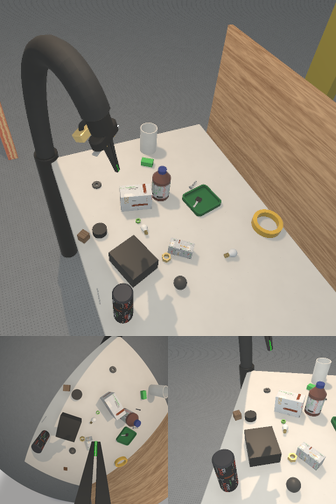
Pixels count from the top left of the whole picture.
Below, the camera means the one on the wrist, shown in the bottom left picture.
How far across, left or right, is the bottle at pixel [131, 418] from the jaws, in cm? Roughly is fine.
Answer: Right: 14 cm
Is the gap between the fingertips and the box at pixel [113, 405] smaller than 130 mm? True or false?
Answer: False
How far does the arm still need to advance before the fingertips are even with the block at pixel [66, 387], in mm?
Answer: 223 mm
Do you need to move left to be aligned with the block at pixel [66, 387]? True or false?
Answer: True
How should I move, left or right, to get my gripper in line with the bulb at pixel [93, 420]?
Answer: Left
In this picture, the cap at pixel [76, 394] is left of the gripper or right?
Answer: Left
